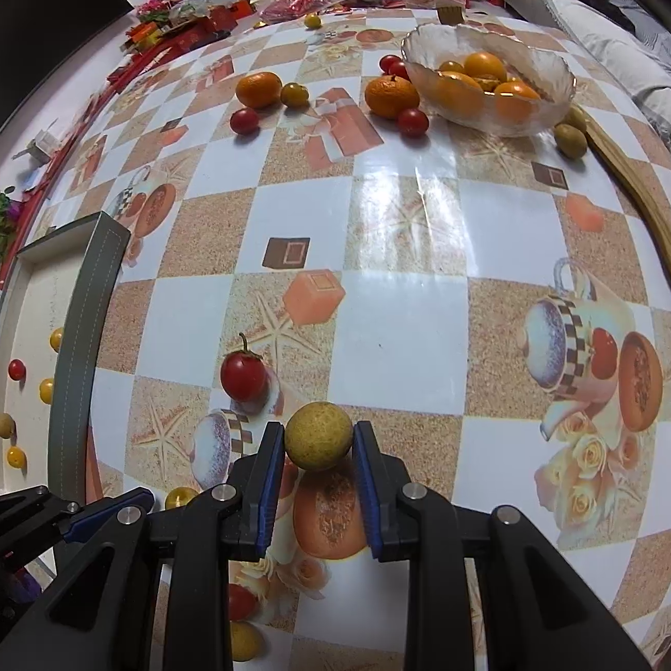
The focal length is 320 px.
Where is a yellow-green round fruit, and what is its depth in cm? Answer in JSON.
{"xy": [320, 429], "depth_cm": 11.0}
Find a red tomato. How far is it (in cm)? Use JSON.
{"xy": [412, 122], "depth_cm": 15.3}
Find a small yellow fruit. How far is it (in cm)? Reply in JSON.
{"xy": [179, 495], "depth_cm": 14.2}
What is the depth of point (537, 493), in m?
0.11
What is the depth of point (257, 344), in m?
0.16
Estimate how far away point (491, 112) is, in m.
0.12
